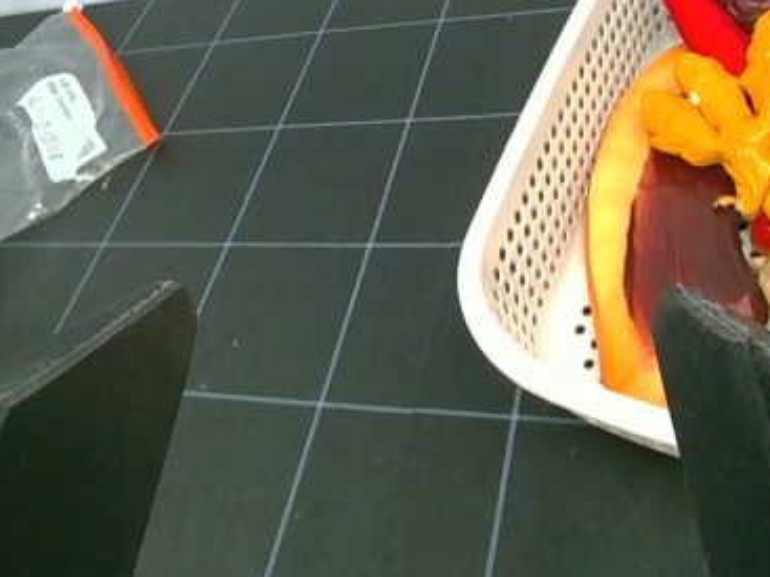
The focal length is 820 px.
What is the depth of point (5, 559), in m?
0.086
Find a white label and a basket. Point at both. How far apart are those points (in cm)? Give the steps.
White label: at (57, 105), depth ≈ 66.9 cm
Basket: at (523, 267), depth ≈ 41.0 cm
Difference across the image ≈ 37.1 cm
Depth difference = 66.9 - 41.0 = 25.9 cm
Distance = √(difference across the image² + depth difference²) = √(37.1² + 25.9²) = 45.2 cm
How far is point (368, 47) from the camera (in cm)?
63.8
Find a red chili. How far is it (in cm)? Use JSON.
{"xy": [706, 26], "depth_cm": 46.0}
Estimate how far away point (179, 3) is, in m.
0.765
